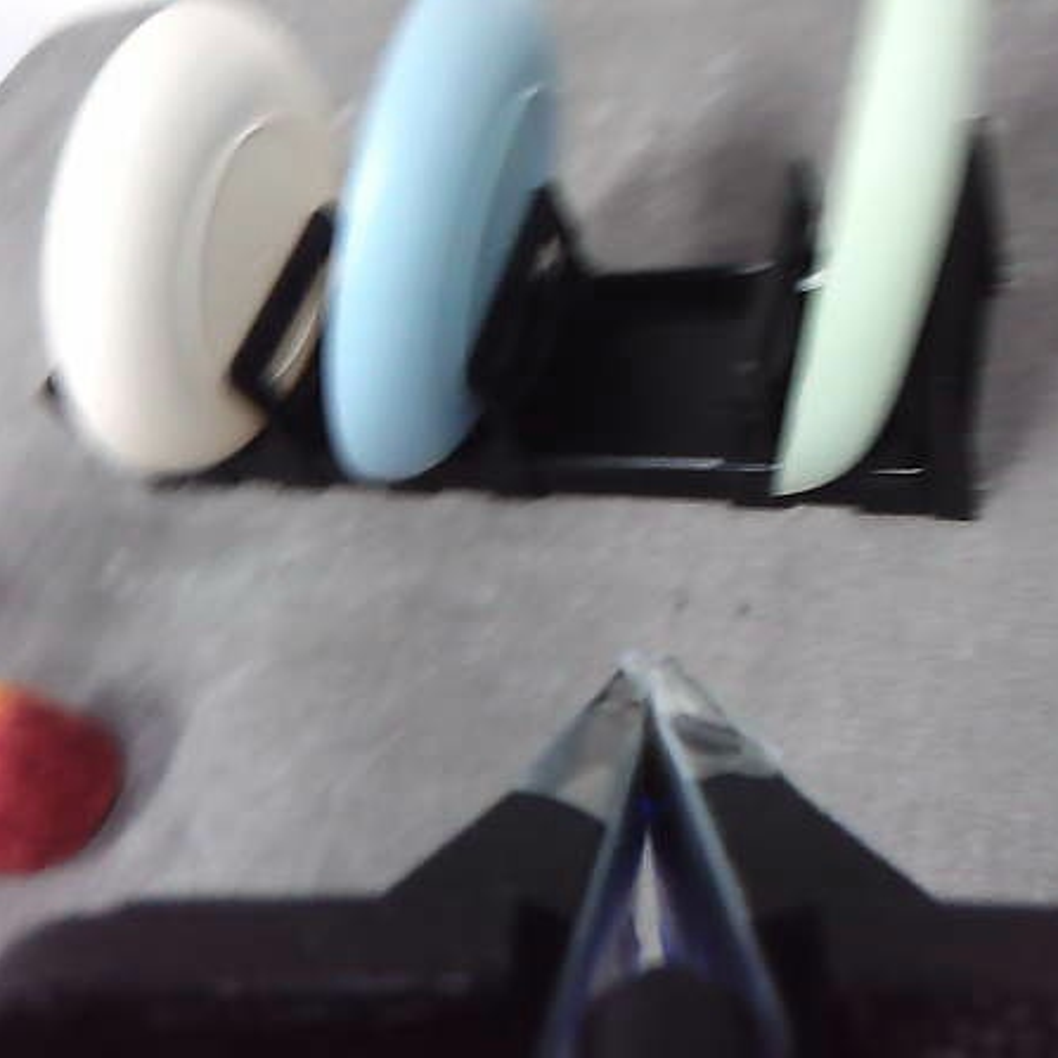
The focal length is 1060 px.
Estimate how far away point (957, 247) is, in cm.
34.0
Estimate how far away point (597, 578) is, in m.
0.418
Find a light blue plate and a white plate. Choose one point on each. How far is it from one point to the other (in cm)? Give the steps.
Light blue plate: pixel (455, 128), depth: about 32.1 cm
White plate: pixel (197, 164), depth: about 39.0 cm
Gap in the image plane: about 10.6 cm
Depth gap = 39.0 - 32.1 = 6.9 cm
Straight-line distance = sqrt(gap in the image plane^2 + depth gap^2) = sqrt(10.6^2 + 6.9^2) = 12.6 cm
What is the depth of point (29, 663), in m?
0.500
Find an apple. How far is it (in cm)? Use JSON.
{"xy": [8, 779], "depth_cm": 39.2}
